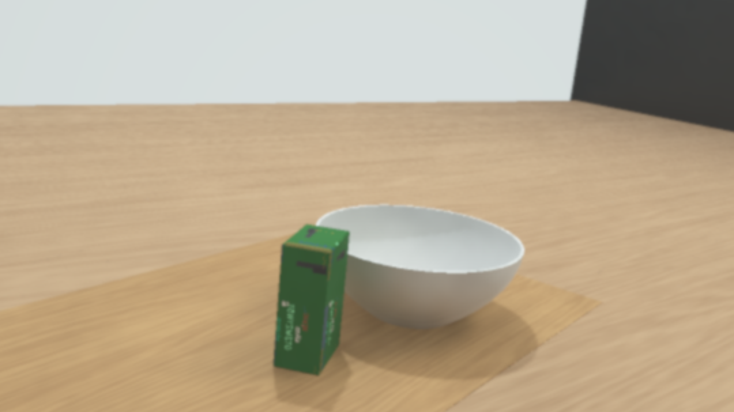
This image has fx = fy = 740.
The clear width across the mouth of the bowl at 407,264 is 121 mm.
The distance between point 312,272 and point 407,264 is 149 mm.
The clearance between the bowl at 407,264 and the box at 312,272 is 8 mm.
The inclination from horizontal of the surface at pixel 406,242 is 55 degrees.
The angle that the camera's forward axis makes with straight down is 74 degrees.
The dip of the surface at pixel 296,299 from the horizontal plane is 90 degrees.
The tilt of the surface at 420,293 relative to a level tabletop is 67 degrees.
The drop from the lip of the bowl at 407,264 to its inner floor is 45 mm.
